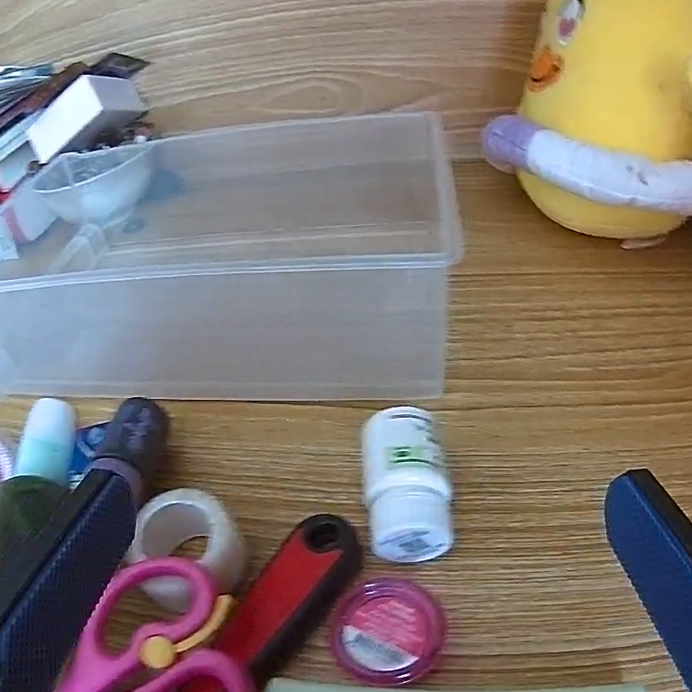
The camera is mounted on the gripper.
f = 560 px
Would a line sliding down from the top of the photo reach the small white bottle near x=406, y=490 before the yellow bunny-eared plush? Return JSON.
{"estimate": "no"}
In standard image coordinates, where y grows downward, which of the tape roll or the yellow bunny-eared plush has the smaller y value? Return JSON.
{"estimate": "the yellow bunny-eared plush"}
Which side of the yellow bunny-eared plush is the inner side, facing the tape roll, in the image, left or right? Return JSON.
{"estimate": "left"}
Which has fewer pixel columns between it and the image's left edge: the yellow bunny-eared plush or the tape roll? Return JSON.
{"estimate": "the tape roll"}
